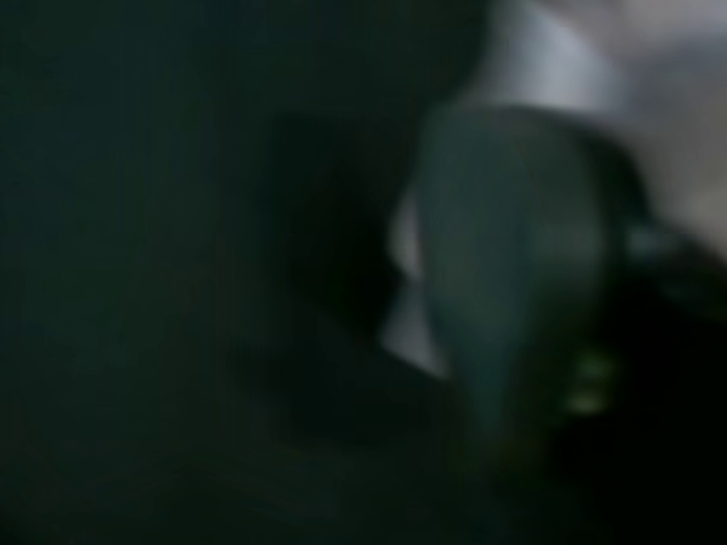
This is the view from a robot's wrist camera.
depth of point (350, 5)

19.0 centimetres

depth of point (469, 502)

23.4 centimetres

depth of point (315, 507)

25.0 centimetres

